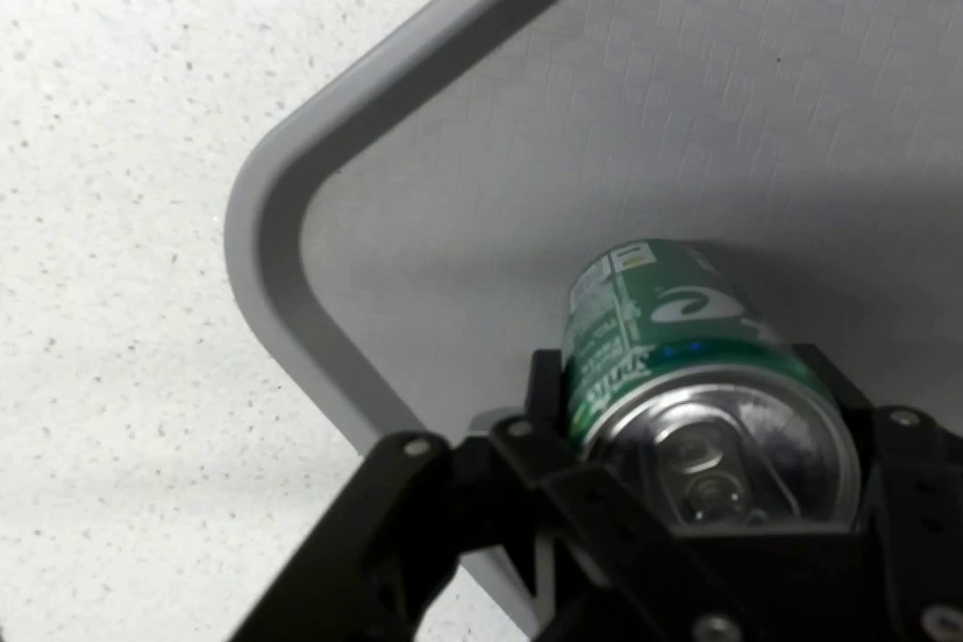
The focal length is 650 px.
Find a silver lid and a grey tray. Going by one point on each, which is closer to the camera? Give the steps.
Silver lid: pixel (725, 442), depth ≈ 13.1 cm
Grey tray: pixel (868, 141), depth ≈ 21.7 cm
Depths: 13.1 < 21.7
Closer to the camera: silver lid
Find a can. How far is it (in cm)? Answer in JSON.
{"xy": [702, 408], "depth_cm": 13.0}
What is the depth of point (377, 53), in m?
0.197
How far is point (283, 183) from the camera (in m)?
0.215
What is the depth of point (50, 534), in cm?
28.5
